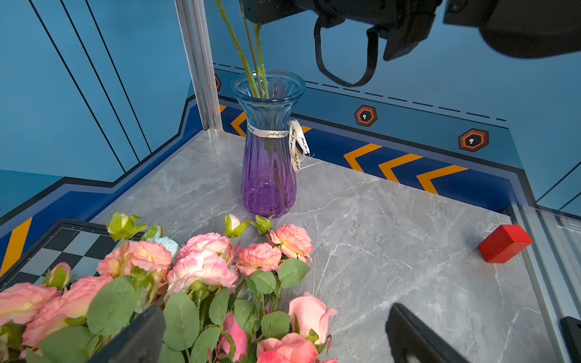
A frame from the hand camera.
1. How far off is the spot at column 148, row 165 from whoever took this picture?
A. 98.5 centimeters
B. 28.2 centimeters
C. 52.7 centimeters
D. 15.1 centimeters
C. 52.7 centimeters
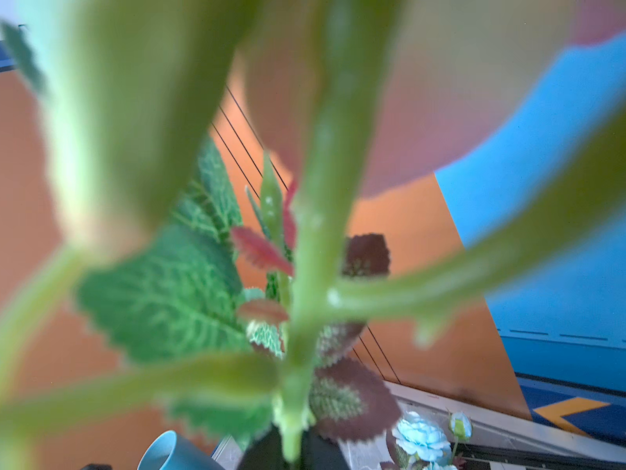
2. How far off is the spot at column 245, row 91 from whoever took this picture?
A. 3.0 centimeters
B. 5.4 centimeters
B. 5.4 centimeters
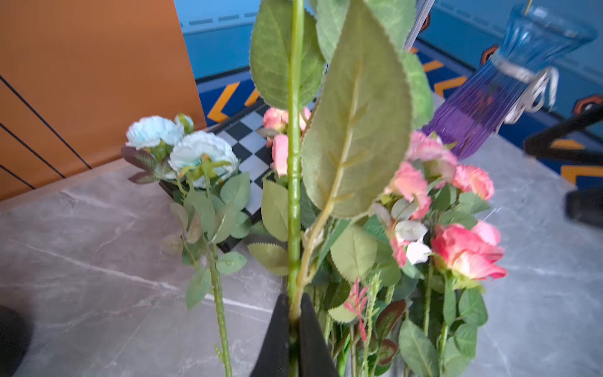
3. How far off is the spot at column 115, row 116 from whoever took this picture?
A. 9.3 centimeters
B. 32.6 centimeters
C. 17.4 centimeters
B. 32.6 centimeters
